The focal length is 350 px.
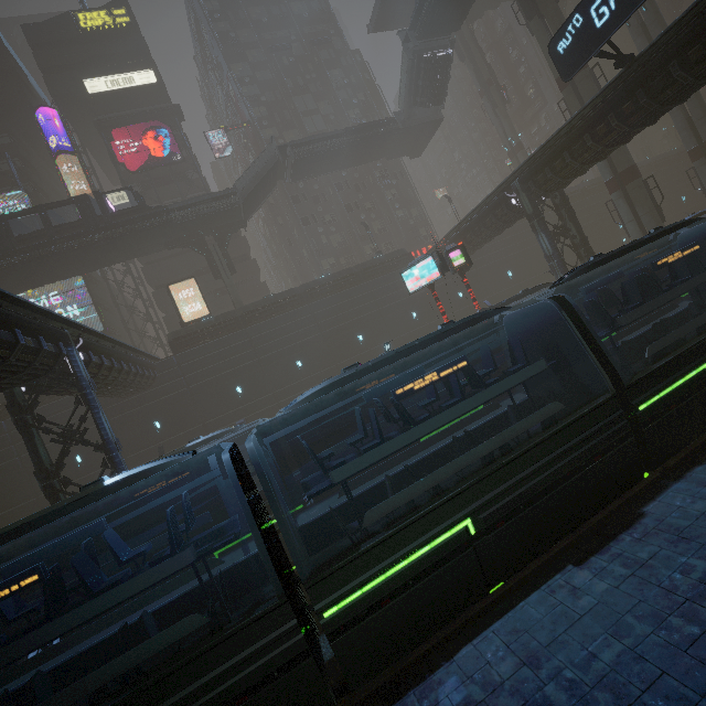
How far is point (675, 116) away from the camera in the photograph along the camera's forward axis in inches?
1197

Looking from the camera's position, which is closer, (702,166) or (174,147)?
(702,166)

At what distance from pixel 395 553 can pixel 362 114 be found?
54412 millimetres

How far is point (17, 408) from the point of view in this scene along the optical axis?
14797 millimetres

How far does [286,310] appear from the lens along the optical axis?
1253 inches

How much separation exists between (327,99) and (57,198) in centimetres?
3704

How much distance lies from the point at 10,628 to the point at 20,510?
8.76 meters

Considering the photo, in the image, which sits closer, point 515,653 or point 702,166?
point 515,653

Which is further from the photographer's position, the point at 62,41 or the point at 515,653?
the point at 62,41

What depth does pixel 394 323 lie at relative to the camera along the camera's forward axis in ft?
111

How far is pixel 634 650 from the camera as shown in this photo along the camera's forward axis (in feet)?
16.4

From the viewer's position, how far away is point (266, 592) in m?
7.90

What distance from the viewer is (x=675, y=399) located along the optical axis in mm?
8742

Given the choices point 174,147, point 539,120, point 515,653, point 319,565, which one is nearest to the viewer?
point 515,653

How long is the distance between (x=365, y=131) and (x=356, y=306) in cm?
1898

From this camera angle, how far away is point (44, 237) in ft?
92.5

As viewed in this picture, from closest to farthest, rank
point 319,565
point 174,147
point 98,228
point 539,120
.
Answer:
point 319,565
point 98,228
point 174,147
point 539,120

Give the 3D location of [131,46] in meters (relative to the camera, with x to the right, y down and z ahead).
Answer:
(-26.37, -36.50, 42.09)

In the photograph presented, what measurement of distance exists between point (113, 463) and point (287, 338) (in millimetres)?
17531

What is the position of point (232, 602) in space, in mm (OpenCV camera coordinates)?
(-2764, 5718, 8078)

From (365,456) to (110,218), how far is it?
3321cm

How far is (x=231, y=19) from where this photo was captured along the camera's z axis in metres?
46.6

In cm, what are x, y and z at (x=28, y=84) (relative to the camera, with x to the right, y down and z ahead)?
(-3802, -3144, 4131)
